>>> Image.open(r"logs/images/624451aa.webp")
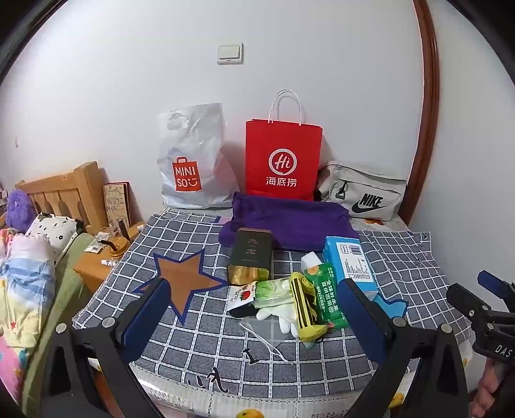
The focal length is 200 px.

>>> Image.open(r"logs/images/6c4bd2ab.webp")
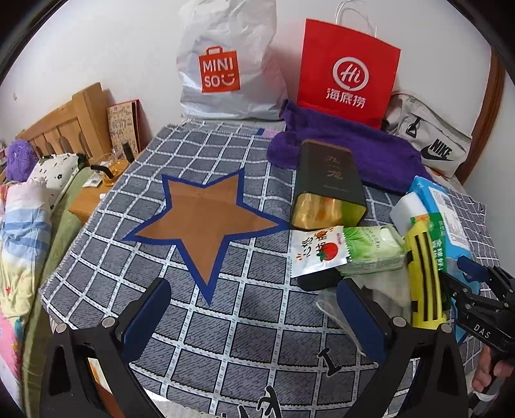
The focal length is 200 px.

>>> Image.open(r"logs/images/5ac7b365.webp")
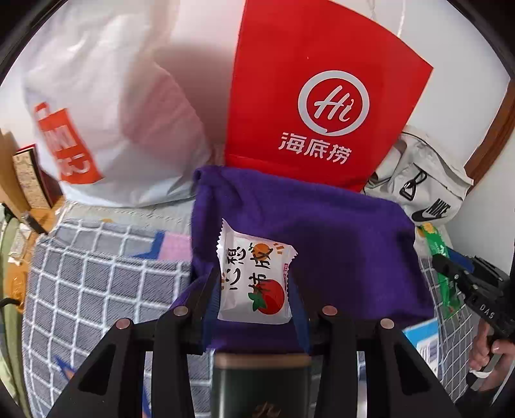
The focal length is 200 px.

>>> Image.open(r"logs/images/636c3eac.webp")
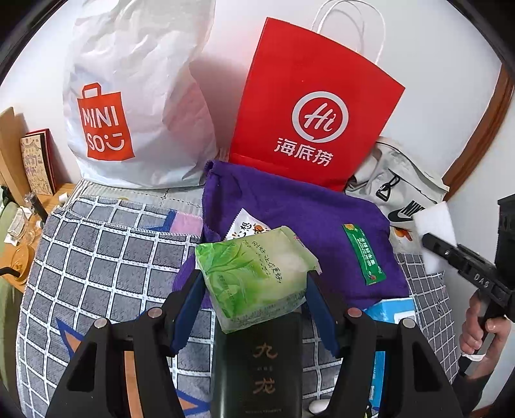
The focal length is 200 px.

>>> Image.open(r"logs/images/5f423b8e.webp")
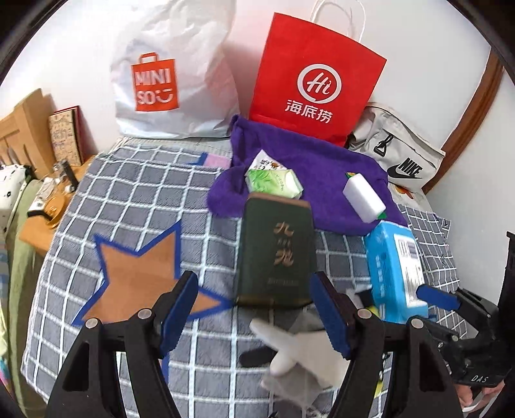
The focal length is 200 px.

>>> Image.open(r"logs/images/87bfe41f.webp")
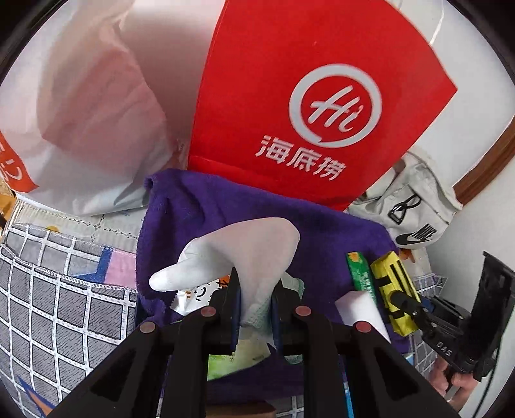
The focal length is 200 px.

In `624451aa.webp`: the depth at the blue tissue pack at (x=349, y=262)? Approximately 0.366 meters
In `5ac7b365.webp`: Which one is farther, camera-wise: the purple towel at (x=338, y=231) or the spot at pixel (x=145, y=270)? The purple towel at (x=338, y=231)
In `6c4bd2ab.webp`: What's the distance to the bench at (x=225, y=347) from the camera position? Approximately 0.149 meters
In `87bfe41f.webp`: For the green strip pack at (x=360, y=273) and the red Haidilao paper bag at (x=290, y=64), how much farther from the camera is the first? Approximately 0.145 meters
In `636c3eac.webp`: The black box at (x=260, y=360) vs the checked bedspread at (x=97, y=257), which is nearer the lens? The black box
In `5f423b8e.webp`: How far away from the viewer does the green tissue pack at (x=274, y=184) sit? Approximately 0.279 meters
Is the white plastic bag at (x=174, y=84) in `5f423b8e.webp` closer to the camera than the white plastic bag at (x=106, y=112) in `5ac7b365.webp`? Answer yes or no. No
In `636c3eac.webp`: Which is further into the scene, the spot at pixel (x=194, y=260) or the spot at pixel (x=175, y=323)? The spot at pixel (x=194, y=260)
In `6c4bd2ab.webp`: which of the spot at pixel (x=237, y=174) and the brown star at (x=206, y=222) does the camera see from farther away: The spot at pixel (x=237, y=174)
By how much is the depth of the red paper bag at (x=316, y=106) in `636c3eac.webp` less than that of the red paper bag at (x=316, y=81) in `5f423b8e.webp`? 0.051 meters
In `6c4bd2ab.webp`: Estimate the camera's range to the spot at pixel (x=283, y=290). Approximately 0.184 meters
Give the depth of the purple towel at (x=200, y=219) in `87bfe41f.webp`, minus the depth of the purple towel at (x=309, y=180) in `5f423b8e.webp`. -0.145 meters
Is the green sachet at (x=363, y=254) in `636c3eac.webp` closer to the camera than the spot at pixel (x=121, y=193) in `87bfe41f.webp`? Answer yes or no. No
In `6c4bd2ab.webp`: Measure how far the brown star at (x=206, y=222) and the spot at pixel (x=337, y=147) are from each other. Approximately 0.208 meters
